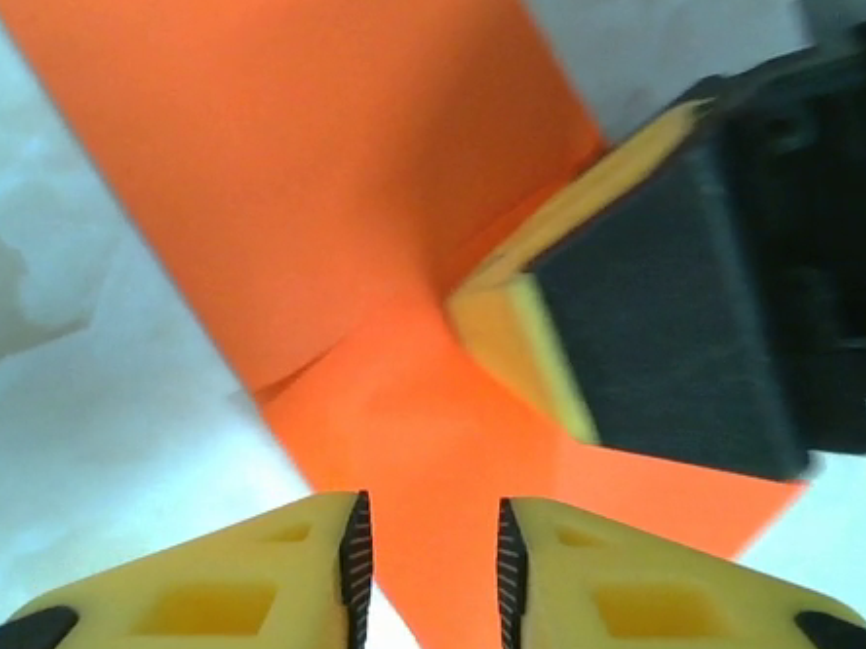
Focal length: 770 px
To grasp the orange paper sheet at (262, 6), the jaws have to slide left.
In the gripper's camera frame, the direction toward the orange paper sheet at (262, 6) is up.
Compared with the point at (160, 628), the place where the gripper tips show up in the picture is higher.
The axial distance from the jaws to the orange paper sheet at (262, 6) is 9.5 cm.
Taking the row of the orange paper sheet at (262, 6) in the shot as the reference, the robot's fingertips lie below it.
